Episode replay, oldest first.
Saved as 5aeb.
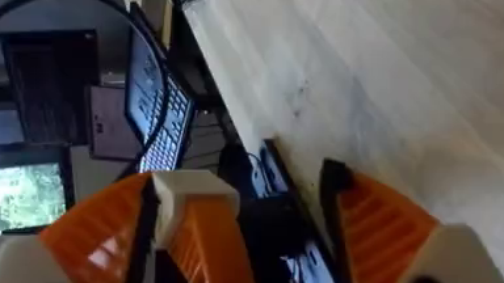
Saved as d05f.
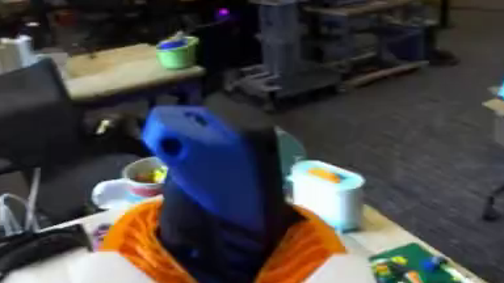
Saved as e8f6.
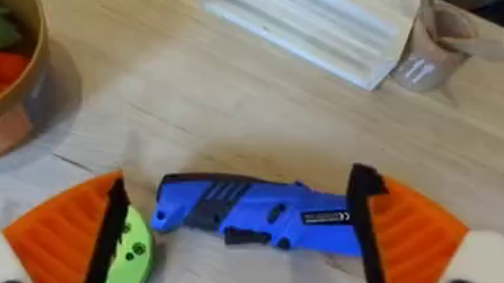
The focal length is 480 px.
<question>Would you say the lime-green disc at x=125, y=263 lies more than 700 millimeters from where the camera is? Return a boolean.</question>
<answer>false</answer>
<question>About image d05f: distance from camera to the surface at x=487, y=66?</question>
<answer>4022 millimeters</answer>
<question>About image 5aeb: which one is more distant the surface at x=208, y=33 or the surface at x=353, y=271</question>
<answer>the surface at x=208, y=33</answer>
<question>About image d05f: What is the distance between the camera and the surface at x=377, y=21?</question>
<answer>4022 millimeters</answer>
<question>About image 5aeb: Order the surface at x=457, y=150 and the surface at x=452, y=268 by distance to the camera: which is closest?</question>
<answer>the surface at x=452, y=268</answer>
